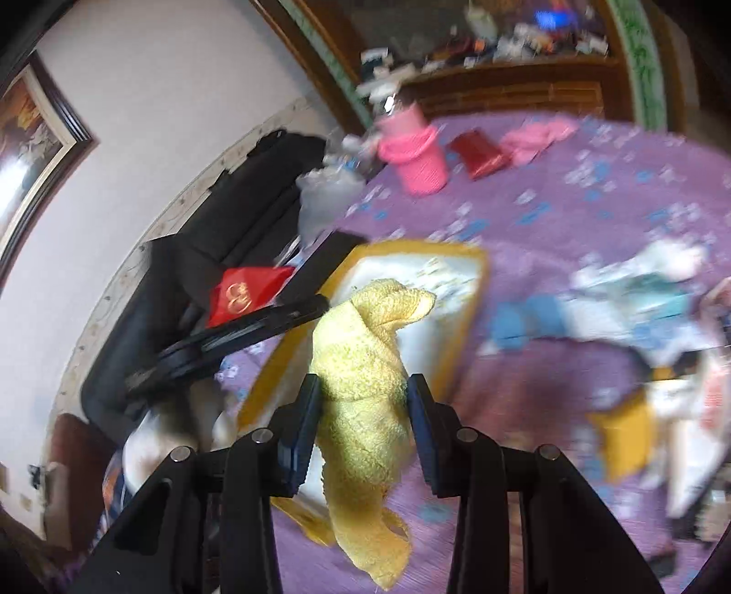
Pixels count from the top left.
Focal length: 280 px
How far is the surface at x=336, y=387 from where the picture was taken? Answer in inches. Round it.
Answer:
4
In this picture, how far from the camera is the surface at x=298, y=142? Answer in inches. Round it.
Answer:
48
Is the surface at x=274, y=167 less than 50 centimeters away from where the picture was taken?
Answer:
no
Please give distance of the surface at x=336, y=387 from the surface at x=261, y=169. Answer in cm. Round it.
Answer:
134
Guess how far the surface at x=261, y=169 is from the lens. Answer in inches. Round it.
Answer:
45
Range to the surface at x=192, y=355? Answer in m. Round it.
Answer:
0.14
